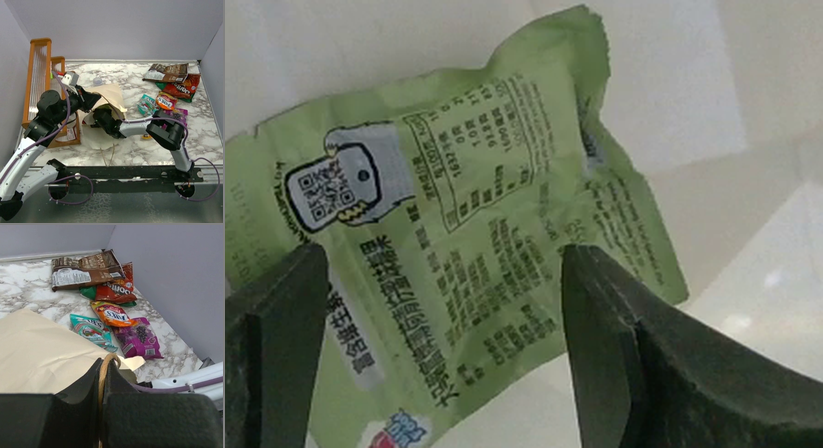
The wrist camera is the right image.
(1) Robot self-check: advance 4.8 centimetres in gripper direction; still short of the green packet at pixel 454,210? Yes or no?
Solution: No
